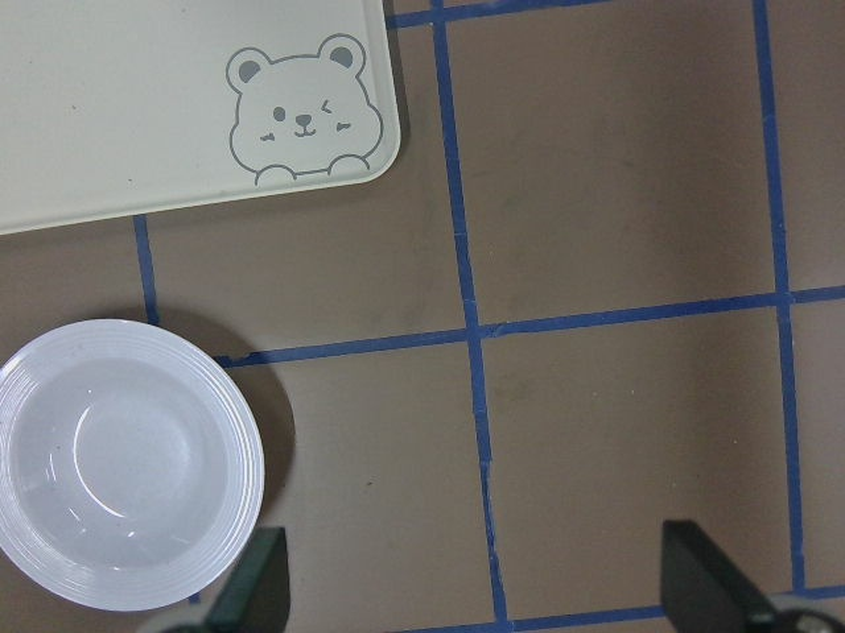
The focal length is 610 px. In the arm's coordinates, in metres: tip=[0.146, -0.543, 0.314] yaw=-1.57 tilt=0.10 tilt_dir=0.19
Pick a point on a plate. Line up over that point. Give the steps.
Plate: at (134, 458)
Where the gripper would land: (450, 383)
Error right in the image ~ -0.252 m
Error up in the image ~ -0.055 m
Image right, in the arm's axes = (cos(yaw), sin(yaw)) = (cos(-1.57), sin(-1.57)) = (0.001, -1.000)
Image up, in the arm's axes = (-sin(yaw), cos(yaw)) = (1.000, 0.001)
Move = error right * image right + error up * image up = -0.252 * (0.001, -1.000) + (-0.055) * (1.000, 0.001) = (-0.055, 0.252) m
New position = tip + move = (0.146, -0.543) + (-0.055, 0.252) = (0.091, -0.291) m
Distance to move = sqrt((-0.055)**2 + 0.252**2) = 0.258 m
Already lined up (within 0.02 m)? 0.258 >= 0.02, so no
